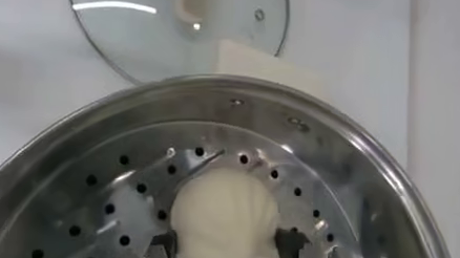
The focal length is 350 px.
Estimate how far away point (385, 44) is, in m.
0.520
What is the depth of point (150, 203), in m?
0.236
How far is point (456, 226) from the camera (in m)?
0.428
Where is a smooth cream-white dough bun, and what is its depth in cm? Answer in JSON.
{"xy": [225, 215], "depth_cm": 23.0}
